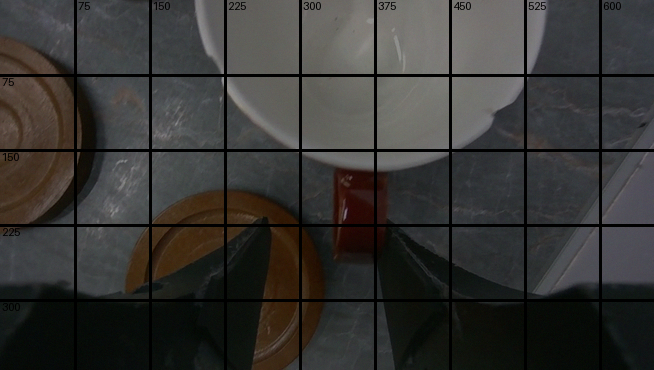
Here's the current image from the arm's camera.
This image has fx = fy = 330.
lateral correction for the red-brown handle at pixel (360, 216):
right
